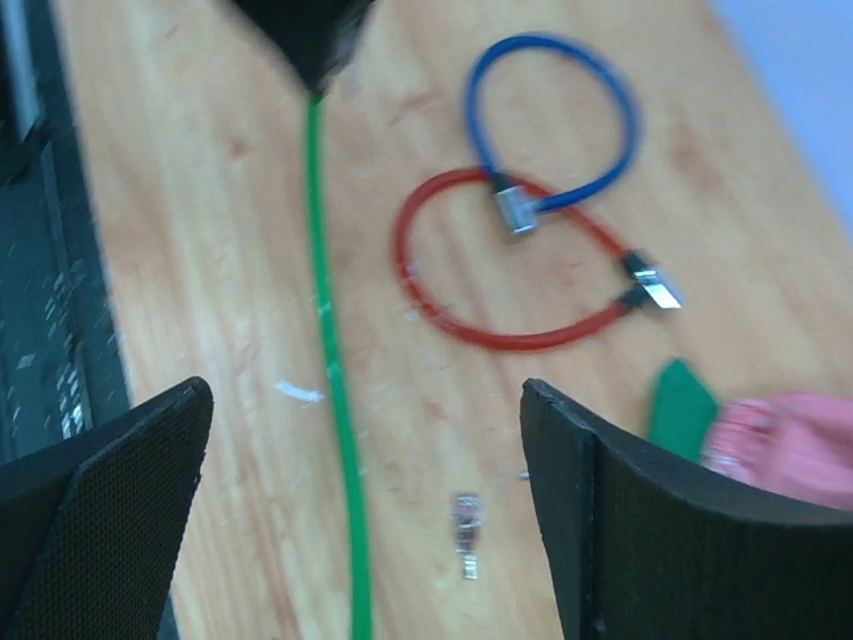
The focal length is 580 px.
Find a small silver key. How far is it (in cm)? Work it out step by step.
Pixel: (467, 503)
Edge pixels: (467, 494), (467, 579)
Span in the image = 579 − 494 = 85 px
True span ≈ 5.7 cm
Depth = focal length × true span / span in the image = 580 × 5.7 / 85 = 38.9 cm
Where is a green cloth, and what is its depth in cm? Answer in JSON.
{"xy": [687, 407], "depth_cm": 47.1}
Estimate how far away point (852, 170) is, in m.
0.585
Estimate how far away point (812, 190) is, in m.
0.604
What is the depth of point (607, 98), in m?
0.583
